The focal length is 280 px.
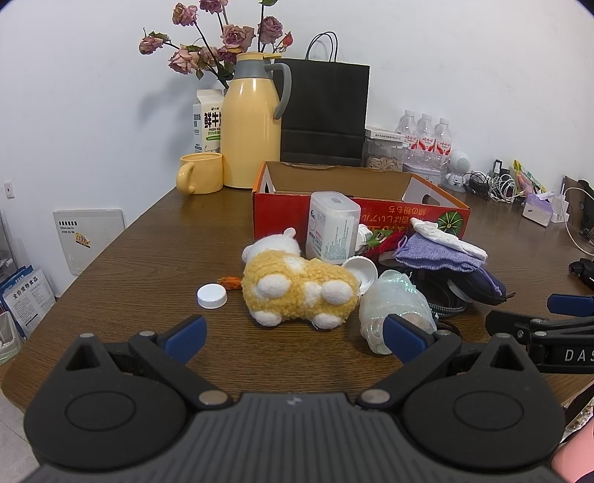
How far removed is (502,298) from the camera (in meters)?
0.223

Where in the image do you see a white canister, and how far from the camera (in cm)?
(332, 232), 28.6 cm

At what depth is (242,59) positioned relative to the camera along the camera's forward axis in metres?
0.490

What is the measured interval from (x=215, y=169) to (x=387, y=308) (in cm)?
48.2

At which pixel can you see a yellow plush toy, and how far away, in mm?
[297, 290], 220 mm

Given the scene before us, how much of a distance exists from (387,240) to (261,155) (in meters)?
0.366

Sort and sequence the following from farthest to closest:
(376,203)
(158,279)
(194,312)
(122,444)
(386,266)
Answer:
(376,203)
(386,266)
(158,279)
(194,312)
(122,444)

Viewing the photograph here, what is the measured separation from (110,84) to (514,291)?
1188mm

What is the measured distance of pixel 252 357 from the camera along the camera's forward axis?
0.681 feet

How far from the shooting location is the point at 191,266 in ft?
1.038

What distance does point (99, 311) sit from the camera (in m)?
0.229

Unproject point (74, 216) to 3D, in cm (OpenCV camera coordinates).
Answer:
(-92.1, -13.3, 87.8)

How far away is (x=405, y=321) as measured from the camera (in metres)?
0.124

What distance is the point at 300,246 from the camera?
14.78 inches

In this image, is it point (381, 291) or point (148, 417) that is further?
point (381, 291)

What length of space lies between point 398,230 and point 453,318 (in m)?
0.157

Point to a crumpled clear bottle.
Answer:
(395, 301)

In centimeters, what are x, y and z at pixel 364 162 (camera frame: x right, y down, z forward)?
(19.0, -23.7, 72.6)

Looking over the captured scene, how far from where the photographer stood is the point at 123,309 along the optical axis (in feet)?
0.779

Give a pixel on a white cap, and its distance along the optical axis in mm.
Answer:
(212, 295), 258 mm

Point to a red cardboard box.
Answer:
(371,217)

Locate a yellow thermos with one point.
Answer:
(253, 123)

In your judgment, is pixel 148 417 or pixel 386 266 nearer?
pixel 148 417
